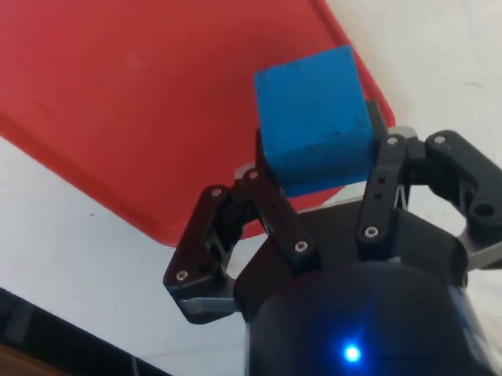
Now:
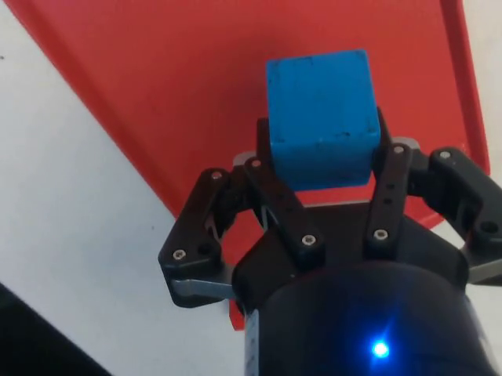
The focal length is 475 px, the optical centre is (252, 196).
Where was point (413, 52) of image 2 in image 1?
[273, 11]
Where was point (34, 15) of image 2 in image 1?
out of view
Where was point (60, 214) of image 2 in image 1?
[2, 214]
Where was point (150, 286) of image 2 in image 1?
[110, 266]
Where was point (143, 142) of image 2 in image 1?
[46, 139]
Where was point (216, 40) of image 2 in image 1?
[72, 34]
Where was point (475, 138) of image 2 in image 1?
[369, 85]
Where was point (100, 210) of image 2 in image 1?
[35, 206]
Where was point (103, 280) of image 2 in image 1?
[66, 265]
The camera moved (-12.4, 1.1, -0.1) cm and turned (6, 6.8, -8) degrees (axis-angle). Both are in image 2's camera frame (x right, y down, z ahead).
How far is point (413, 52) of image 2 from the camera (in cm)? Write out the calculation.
Same point in image 1: (273, 11)
Lens distortion: small
Corrected for the turn = (273, 11) rotated by (-6, -6.8, 8) degrees = (238, 67)
Parallax in x = 238 - 413 = -175 px
Pixels from centre = 238 - 252 = -14 px
Depth = (focal length * move right - pixels from centre * move ahead) / parallax = (475 * (-12.4) - (-14) * (-0.1)) / (-175) = (-5890 - 1.4) / (-175) = -5891.4 / (-175) = 33.7 cm
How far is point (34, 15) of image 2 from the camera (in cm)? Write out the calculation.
Same point in image 1: out of view, so can't triangulate
Depth by eye ≈ 30.6 cm
